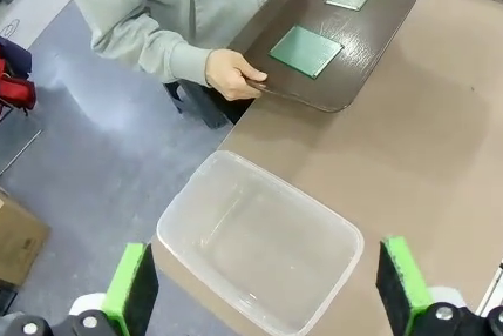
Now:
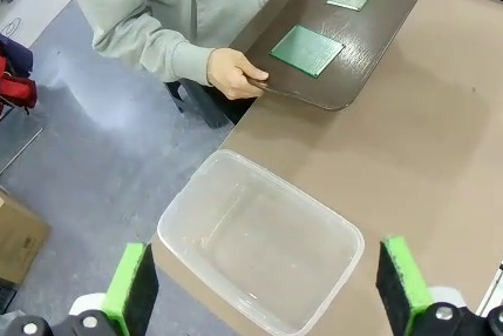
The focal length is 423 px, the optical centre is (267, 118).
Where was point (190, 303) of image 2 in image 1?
[190, 304]
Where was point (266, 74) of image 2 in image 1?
[265, 75]
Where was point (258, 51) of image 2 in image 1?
[257, 51]
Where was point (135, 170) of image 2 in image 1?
[134, 171]
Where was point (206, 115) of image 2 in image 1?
[205, 116]
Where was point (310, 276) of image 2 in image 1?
[310, 276]
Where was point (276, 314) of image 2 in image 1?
[276, 314]
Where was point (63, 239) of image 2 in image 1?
[63, 240]
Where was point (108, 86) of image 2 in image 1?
[107, 87]
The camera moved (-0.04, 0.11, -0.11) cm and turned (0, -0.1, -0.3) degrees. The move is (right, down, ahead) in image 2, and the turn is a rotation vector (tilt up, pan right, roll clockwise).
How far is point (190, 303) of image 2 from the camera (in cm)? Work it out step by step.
Match in image 1: (190, 304)
Lens distortion: too large to triangulate
Estimated depth ≈ 159.4 cm
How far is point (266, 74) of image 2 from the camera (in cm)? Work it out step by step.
Match in image 1: (265, 75)
Lens distortion: small
With the camera's turn undone = (265, 75) rotated by (0, 0.1, 0.3) degrees = (266, 75)
Parallax in y = 75 − 74 = 1 px, too small to triangulate
Estimated depth ≈ 71.3 cm
